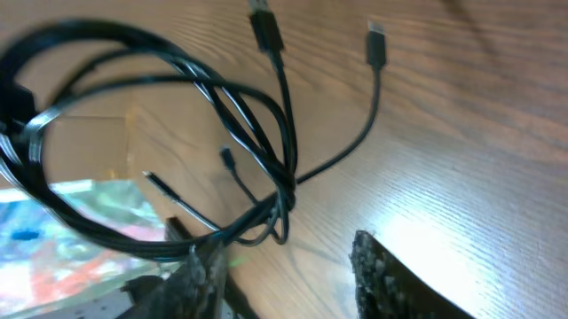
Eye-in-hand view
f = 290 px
How far off is point (367,277) from point (402,253)? (in inches) Digits only. Answer: 9.5
Point (17,265) and point (349,249): distance? (in inches) Digits only. Answer: 41.8
Let me know the depth of point (402,253). (in inches) Digits only. Answer: 11.4
Out of point (367,277) and point (432,232), which is closer in? Answer: point (367,277)
